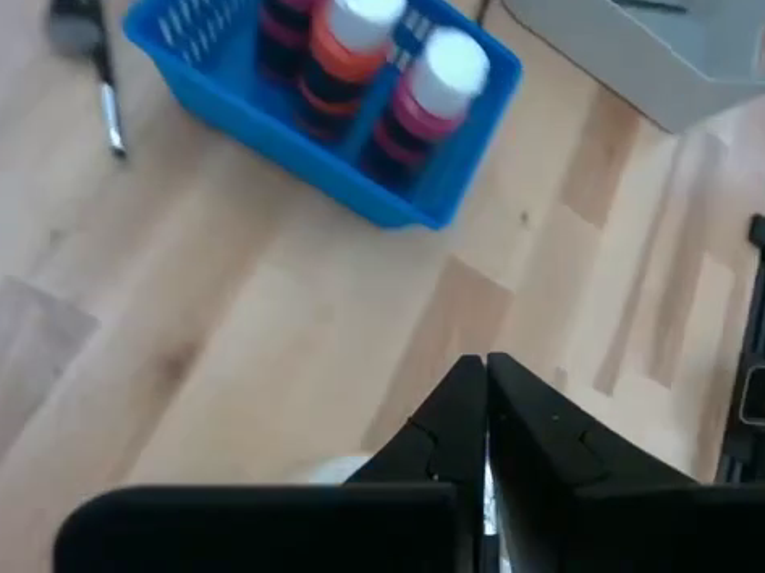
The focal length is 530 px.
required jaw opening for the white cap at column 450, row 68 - 27 mm
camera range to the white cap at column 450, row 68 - 204 mm
